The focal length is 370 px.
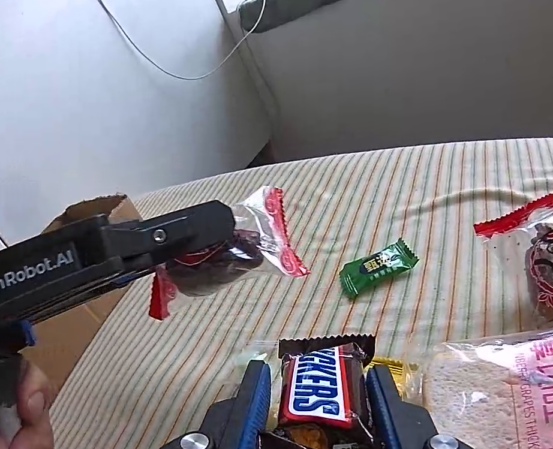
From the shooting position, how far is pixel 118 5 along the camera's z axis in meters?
0.483

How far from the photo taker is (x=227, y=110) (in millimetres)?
714

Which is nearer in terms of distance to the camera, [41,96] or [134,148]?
[41,96]

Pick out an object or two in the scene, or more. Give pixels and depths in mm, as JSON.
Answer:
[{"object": "green candy", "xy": [375, 267], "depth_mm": 206}, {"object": "date cake", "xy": [222, 261], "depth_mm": 167}]

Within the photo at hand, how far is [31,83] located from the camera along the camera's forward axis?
0.377 meters

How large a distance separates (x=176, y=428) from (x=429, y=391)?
0.139m

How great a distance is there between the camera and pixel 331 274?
0.221 metres

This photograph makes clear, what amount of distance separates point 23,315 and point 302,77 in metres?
0.730

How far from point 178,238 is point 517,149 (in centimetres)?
26.1

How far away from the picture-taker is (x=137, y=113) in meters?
0.531

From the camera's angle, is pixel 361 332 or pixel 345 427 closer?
pixel 345 427

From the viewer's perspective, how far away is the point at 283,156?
0.881 metres

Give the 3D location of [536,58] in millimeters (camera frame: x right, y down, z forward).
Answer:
(442, -320, 486)

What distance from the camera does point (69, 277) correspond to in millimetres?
98

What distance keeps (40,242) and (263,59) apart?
0.729 metres

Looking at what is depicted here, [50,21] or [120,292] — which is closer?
[120,292]

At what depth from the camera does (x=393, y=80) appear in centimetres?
65.1

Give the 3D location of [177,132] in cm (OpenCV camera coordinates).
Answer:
(-16.9, -16.0, 60.5)
